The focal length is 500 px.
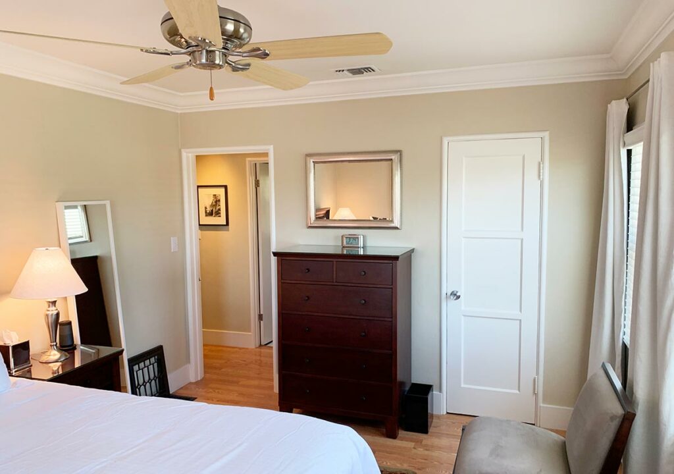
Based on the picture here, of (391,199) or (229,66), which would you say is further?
(391,199)

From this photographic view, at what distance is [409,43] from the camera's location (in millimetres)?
2848

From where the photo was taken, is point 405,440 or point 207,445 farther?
point 405,440

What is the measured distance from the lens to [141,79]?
224 centimetres

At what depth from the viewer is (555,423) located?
3.57 meters

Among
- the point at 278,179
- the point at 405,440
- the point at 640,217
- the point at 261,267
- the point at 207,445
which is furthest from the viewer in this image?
the point at 261,267

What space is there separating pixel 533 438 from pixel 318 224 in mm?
2181

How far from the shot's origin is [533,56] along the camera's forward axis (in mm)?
3172

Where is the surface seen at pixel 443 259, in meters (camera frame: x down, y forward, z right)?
(0.17, 3.71, 0.79)

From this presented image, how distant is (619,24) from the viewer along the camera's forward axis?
2.58m

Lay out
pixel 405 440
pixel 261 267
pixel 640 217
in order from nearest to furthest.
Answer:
pixel 640 217 < pixel 405 440 < pixel 261 267

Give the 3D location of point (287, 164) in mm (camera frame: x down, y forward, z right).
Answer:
(-587, 4066, -396)

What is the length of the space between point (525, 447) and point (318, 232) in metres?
2.20

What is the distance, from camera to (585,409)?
7.42ft

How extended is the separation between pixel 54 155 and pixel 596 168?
354 cm

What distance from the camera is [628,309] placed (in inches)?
116

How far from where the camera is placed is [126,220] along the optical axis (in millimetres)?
3814

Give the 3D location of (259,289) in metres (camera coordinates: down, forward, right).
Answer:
(0.57, 5.44, -0.84)

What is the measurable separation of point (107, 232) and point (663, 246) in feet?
11.0

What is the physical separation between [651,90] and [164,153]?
11.3 ft

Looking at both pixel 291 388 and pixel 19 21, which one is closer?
pixel 19 21

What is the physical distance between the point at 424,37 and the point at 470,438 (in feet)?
6.90

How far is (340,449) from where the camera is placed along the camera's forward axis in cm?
188
